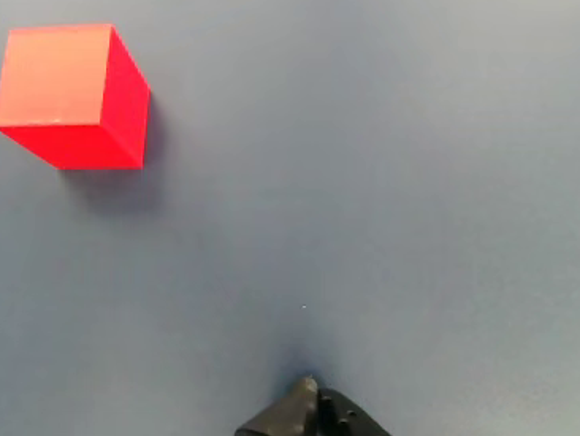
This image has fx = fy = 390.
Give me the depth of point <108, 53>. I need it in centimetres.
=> 13.6 cm.
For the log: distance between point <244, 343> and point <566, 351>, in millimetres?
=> 114 mm.
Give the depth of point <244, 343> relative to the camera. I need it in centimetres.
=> 14.4 cm.
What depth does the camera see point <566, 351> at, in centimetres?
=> 14.7 cm.
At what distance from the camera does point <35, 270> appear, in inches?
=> 5.9 in.
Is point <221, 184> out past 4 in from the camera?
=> Yes.
